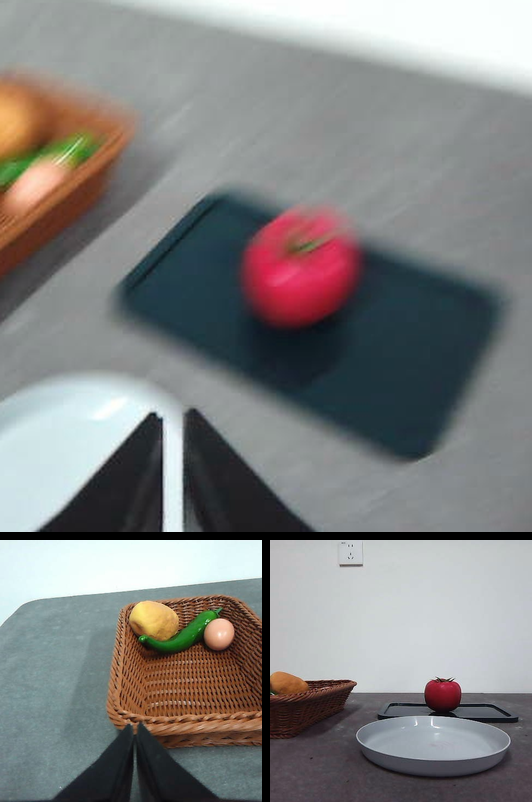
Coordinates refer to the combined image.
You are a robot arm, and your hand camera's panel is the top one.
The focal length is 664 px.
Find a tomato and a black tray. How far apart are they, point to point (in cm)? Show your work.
Tomato: pixel (302, 268), depth ≈ 45.9 cm
Black tray: pixel (424, 365), depth ≈ 46.7 cm
Offset in the image plane ≈ 11.1 cm
Depth offset = 46.7 - 45.9 = 0.8 cm
Total distance = sqrt(offset in the image plane^2 + depth offset^2) = sqrt(11.1^2 + 0.8^2) = 11.1 cm
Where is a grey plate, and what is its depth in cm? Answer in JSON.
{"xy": [12, 488], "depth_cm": 43.7}
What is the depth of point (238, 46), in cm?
79.9
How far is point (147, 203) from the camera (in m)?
0.625
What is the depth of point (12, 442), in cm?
45.9
